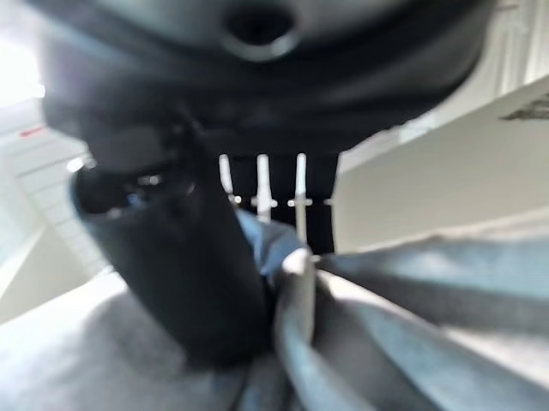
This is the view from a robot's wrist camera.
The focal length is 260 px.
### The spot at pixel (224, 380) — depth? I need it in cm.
~7.0 cm

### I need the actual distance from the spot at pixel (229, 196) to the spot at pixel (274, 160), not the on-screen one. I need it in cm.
~7.6 cm

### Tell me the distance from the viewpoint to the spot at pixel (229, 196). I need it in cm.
~6.4 cm

